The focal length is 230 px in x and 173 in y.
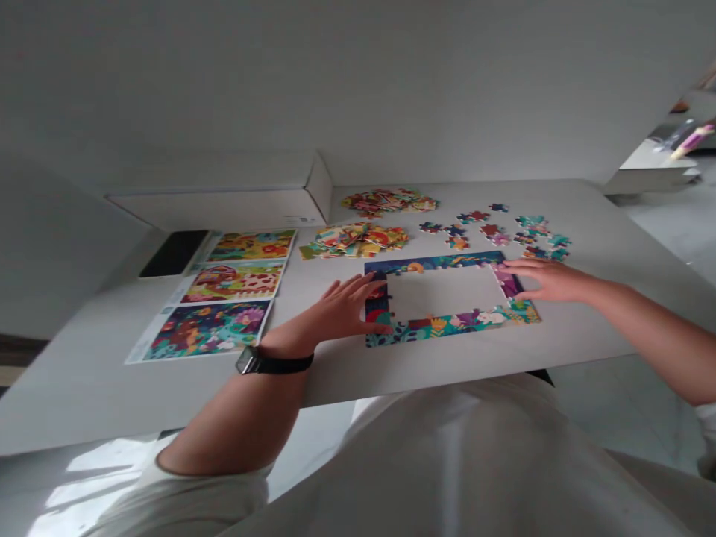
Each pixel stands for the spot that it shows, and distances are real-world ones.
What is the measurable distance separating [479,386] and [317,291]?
393 mm

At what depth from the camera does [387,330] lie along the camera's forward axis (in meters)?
0.407

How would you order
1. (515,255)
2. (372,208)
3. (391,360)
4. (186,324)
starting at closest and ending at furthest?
(391,360), (515,255), (186,324), (372,208)

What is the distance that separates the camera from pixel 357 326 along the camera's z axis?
38.9cm

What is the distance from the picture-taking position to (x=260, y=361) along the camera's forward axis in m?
0.337

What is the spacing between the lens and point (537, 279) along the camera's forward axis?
326mm

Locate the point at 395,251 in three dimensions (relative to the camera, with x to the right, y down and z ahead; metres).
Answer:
(0.085, -0.052, 0.542)

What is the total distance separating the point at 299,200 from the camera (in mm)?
846

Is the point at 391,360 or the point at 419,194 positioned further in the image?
the point at 419,194

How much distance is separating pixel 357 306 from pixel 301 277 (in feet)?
0.612

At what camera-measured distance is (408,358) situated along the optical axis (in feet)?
1.207

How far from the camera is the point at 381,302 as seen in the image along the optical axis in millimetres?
457

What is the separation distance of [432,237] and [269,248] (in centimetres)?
36.7

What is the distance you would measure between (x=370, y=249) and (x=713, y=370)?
59.3 centimetres

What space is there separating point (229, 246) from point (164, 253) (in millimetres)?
166

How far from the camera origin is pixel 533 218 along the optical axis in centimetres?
53.1

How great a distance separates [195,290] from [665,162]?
2.651m

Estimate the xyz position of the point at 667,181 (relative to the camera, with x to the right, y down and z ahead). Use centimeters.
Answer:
(246.8, -98.3, 124.1)

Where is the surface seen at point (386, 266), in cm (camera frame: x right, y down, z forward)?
(6.3, -0.6, 51.8)

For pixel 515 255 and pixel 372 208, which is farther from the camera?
pixel 372 208

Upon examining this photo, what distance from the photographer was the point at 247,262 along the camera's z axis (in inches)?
23.82

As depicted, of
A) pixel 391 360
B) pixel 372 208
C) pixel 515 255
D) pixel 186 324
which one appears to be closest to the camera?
pixel 391 360
